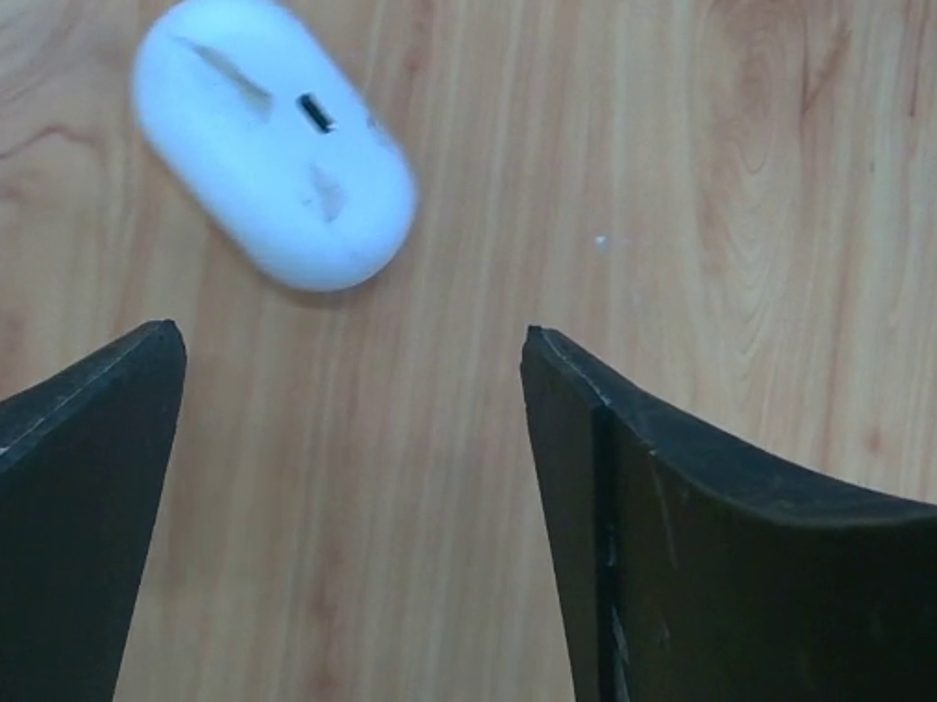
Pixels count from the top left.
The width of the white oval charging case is 3.9 cm.
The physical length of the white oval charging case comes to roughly 6.6 cm.
